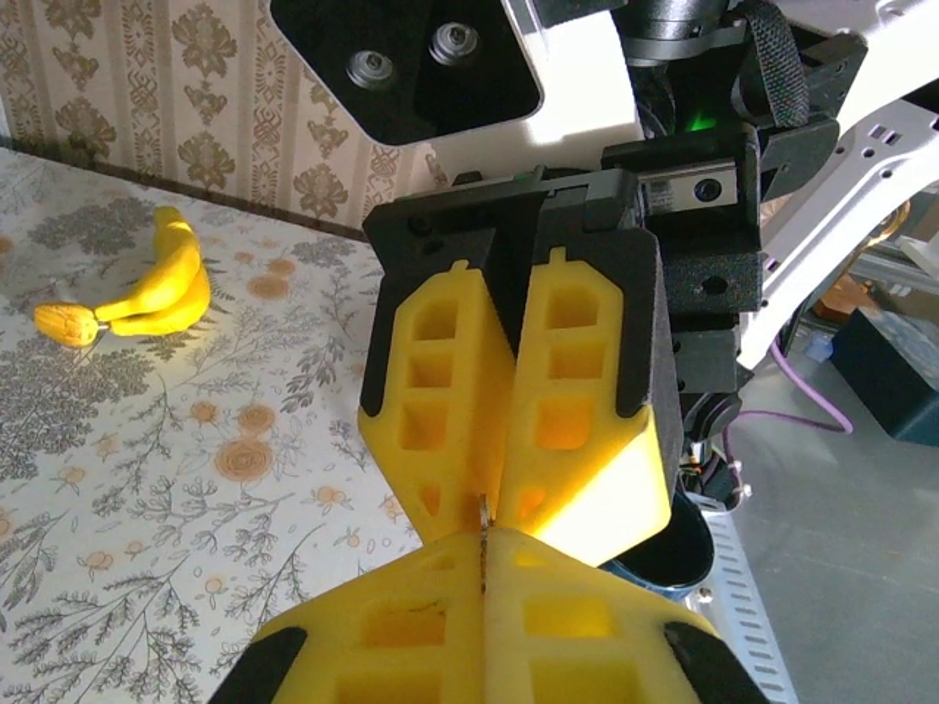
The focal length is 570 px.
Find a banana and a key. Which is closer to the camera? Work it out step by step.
Banana: pixel (148, 294), depth ≈ 45.0 cm
Key: pixel (483, 517), depth ≈ 10.7 cm
Depths: 10.7 < 45.0
Answer: key
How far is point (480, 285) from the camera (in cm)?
12.5
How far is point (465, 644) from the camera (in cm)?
6.1
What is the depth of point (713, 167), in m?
0.13
